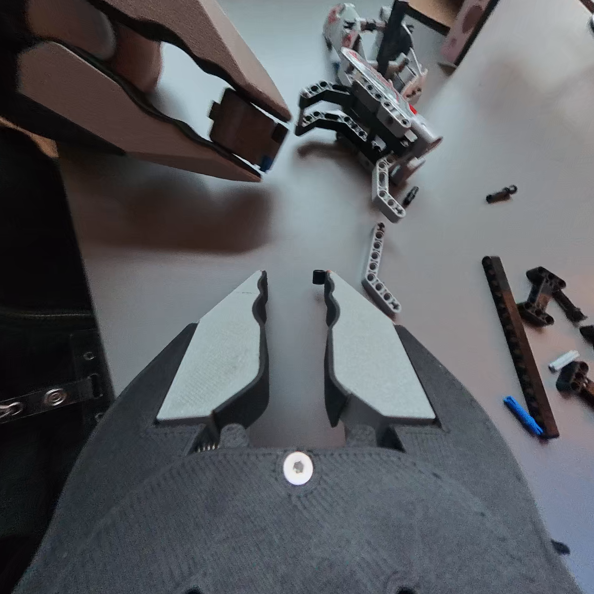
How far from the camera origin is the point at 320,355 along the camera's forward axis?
0.150 metres

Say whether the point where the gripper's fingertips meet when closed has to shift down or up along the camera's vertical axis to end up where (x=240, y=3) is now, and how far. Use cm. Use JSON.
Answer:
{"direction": "up", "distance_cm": 25.7}

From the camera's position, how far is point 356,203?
0.605 ft

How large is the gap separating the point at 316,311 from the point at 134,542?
12.7 cm

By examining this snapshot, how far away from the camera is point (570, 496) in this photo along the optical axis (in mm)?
144

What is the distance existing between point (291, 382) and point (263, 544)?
104mm

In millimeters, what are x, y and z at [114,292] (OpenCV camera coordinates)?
(-107, -3, 146)

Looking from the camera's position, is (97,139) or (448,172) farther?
(448,172)

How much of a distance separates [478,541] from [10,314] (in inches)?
8.56

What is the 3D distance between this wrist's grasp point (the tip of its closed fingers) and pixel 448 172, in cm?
16.0

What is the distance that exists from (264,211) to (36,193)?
141mm

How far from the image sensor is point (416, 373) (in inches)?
2.94

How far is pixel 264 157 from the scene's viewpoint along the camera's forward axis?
13.0cm

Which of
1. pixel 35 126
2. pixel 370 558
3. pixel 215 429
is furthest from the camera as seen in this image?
pixel 35 126

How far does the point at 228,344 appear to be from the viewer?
0.084 meters

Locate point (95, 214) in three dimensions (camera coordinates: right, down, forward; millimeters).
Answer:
(-128, -52, 158)

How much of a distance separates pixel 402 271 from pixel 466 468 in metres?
0.136

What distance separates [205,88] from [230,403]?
0.240 metres

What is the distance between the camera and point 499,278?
0.561 ft

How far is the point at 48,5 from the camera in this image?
10.2 centimetres

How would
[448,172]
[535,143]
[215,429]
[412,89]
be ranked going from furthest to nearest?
[535,143] → [448,172] → [412,89] → [215,429]

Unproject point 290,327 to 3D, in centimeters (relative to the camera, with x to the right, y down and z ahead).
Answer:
(-0.4, 1.8, 15.3)

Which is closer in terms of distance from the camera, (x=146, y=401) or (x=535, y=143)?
(x=146, y=401)

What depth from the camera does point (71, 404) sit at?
0.498 ft

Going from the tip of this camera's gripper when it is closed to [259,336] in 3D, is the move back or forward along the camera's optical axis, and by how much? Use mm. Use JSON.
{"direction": "back", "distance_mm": 64}

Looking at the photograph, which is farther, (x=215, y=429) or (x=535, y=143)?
(x=535, y=143)

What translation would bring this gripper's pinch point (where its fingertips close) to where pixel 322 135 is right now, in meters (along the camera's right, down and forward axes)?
(0.021, -0.114, 0.045)
